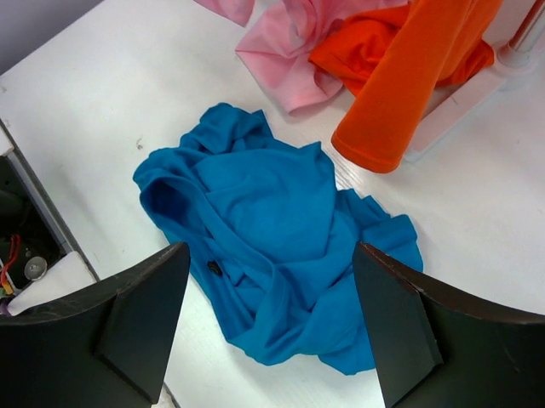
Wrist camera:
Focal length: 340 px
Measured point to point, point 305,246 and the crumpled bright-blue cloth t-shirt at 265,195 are 6.9 centimetres apart.
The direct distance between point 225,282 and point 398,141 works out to 21.3 centimetres.
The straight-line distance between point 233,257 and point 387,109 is 19.9 centimetres.
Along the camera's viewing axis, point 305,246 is 32.9 centimetres out.
